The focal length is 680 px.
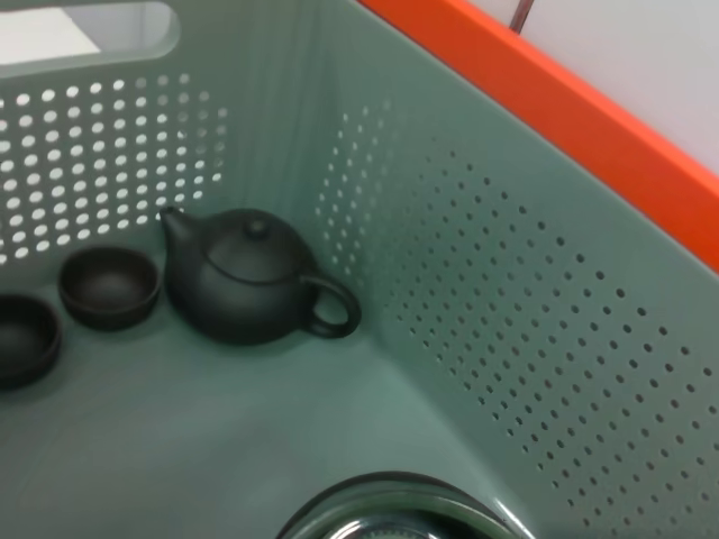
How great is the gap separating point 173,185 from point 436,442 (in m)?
0.189

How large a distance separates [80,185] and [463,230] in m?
0.178

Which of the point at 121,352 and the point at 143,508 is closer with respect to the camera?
the point at 143,508

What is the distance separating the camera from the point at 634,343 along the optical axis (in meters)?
0.258

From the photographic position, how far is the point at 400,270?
343mm

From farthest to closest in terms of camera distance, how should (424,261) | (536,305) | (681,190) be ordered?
(424,261) > (536,305) > (681,190)

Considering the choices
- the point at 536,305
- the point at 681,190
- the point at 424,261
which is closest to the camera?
the point at 681,190

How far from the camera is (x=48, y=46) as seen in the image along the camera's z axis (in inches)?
19.55

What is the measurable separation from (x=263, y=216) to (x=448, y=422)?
146 mm

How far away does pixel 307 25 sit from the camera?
315mm

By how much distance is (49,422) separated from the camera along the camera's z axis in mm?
304

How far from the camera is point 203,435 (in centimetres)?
31.9

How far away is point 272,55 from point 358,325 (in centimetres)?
14.6

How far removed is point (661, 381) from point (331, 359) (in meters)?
0.170

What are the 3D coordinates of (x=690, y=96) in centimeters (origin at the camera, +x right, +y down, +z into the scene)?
(11.3, -6.2, 24.0)

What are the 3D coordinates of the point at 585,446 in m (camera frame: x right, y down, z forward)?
(0.093, 0.074, 0.291)

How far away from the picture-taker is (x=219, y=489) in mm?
303

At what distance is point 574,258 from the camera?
0.872 feet

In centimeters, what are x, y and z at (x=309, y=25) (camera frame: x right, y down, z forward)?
(-2.6, -11.4, 31.5)

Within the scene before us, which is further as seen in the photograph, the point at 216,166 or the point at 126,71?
the point at 216,166

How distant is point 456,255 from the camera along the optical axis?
311 mm

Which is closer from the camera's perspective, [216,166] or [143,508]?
[143,508]

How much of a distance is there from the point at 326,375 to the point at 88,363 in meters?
0.116
